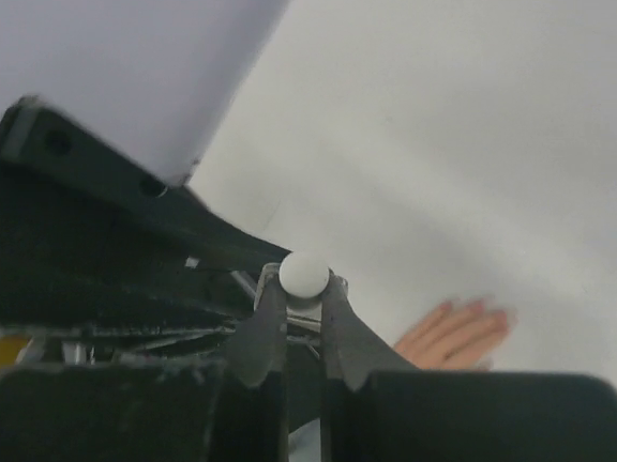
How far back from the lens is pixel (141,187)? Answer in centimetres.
14.8 cm.
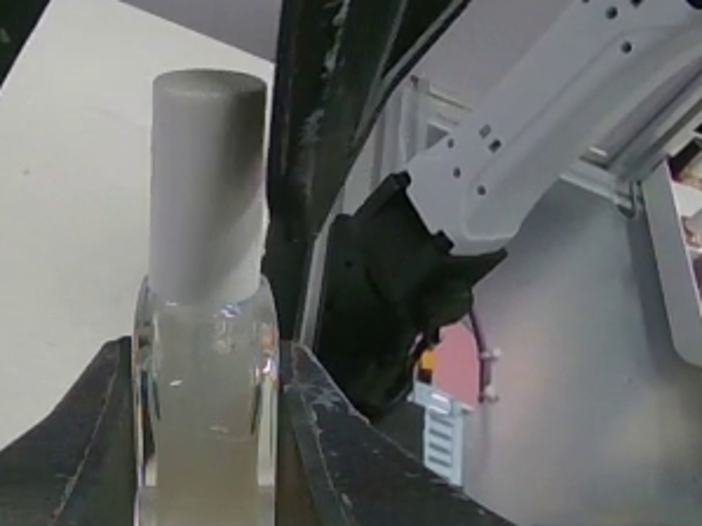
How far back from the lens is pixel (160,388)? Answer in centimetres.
12.5 cm.
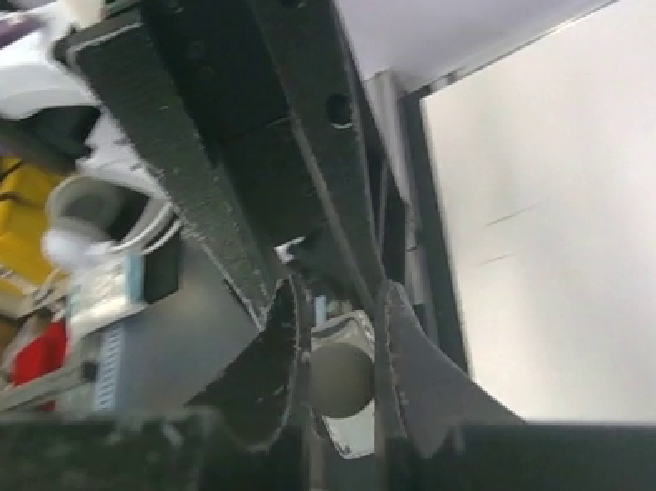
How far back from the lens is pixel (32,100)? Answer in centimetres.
45.9 cm.
